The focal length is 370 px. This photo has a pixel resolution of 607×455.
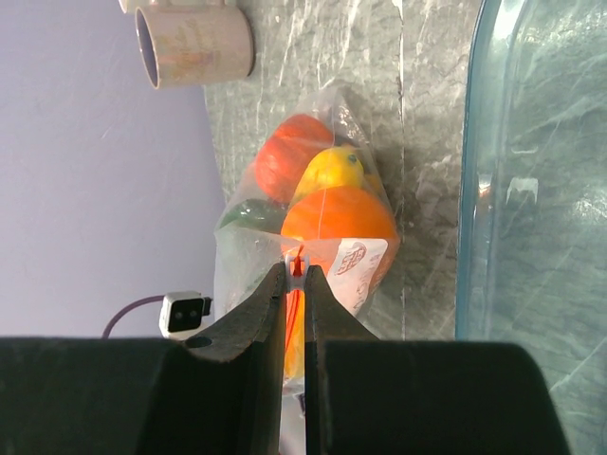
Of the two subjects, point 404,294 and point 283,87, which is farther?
point 283,87

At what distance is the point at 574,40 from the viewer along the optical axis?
169 mm

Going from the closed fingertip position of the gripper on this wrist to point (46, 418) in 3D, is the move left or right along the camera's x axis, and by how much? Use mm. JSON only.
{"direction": "left", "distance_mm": 16}

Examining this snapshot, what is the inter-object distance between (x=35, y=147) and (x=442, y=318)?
66.0cm

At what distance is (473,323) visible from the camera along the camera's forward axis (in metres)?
0.27

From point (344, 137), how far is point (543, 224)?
0.17m

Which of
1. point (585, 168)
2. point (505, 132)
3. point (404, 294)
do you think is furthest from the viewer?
point (404, 294)

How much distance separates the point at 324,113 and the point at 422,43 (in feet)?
0.37

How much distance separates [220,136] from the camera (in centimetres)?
65.1

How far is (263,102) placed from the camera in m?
0.47

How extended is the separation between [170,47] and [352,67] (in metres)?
0.21

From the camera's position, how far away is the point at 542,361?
0.23 metres

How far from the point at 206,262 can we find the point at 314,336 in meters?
0.75

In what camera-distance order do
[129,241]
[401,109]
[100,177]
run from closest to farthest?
[401,109] < [100,177] < [129,241]

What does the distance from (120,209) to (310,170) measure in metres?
0.54

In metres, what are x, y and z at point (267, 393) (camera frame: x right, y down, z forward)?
(-0.009, 0.034, 0.075)

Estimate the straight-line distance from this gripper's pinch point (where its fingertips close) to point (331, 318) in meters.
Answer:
0.06

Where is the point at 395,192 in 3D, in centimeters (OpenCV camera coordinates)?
(6.9, -2.7, 30.2)

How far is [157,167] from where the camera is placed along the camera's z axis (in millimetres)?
697

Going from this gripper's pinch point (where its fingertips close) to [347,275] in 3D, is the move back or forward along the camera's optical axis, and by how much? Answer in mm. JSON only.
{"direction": "forward", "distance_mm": 75}

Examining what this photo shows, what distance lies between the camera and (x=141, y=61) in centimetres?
63.8

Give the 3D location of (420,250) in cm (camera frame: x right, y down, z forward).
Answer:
(8.7, 2.0, 29.6)

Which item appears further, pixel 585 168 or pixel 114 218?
pixel 114 218

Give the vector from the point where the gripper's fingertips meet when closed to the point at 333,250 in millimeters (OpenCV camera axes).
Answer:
(18, -4, 69)

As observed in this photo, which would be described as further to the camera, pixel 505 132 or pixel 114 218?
pixel 114 218

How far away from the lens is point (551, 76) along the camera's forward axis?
181mm

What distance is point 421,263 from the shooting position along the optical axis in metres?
0.30
